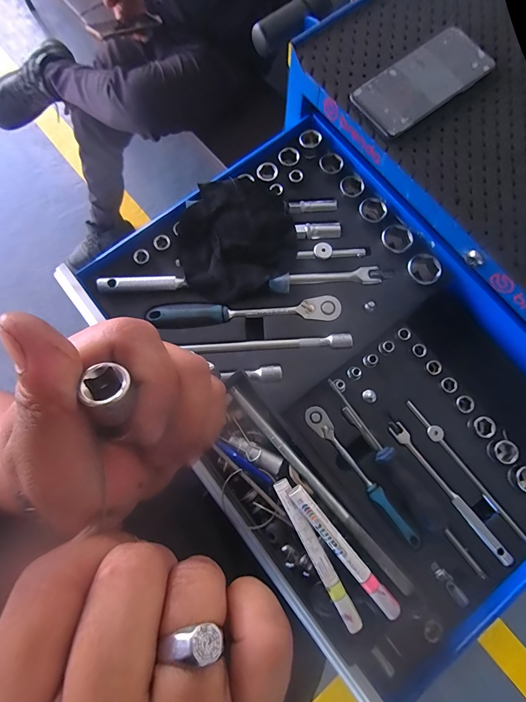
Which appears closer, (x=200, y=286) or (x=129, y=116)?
(x=200, y=286)

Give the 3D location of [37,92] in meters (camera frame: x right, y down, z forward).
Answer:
(-0.628, -0.719, 0.957)

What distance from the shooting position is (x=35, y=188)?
154.4 cm

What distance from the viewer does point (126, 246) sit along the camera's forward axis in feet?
1.45

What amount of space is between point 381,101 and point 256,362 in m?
0.33

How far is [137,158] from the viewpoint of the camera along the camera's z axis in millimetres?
1515

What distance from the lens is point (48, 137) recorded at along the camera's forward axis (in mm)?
1533

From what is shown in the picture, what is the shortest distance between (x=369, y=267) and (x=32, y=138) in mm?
1780

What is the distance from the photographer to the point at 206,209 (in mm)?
439

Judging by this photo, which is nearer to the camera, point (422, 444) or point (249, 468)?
point (249, 468)

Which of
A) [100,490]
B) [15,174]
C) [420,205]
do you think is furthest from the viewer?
[15,174]

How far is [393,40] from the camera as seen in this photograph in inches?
16.37

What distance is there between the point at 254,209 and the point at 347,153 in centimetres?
14.9

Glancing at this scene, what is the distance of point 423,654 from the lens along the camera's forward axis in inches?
13.95

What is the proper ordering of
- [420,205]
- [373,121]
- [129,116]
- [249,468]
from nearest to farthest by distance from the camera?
[249,468]
[373,121]
[420,205]
[129,116]

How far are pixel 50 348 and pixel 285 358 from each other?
33.1cm

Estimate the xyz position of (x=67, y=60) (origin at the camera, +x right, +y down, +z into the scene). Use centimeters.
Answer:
(-52.7, -78.2, 92.6)

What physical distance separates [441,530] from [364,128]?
0.46 meters

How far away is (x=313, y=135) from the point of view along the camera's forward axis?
467mm

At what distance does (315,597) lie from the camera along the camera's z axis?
327 millimetres

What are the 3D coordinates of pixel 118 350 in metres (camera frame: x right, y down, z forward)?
(-0.052, 0.000, 0.125)

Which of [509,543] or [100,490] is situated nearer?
[100,490]

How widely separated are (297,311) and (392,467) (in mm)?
214
